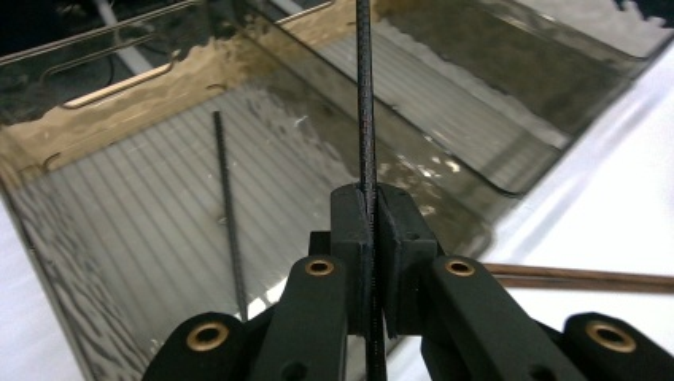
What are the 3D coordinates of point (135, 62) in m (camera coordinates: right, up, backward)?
(-0.148, 0.094, -0.251)

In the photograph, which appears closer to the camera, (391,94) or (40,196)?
(40,196)

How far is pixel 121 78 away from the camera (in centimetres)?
25.1

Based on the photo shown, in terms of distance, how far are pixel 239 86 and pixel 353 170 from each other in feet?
0.470

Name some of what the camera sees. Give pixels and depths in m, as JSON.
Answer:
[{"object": "ribbed bin floor", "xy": [143, 238], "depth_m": 0.220}]

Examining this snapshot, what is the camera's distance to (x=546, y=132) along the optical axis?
29.8 centimetres

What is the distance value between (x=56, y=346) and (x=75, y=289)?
0.062 m

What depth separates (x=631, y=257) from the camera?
0.784 ft

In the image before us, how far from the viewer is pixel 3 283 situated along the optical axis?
7.83 inches

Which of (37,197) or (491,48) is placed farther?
(491,48)

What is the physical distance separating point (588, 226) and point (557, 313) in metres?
0.080

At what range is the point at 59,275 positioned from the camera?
0.146 meters

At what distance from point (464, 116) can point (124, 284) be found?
11.35 inches

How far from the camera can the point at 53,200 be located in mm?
216

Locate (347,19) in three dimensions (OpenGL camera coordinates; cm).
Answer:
(1.1, 18.3, -36.7)

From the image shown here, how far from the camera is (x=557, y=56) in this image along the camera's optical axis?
0.879 feet

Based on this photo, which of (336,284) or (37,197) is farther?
(37,197)

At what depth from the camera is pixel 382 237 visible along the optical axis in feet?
0.292
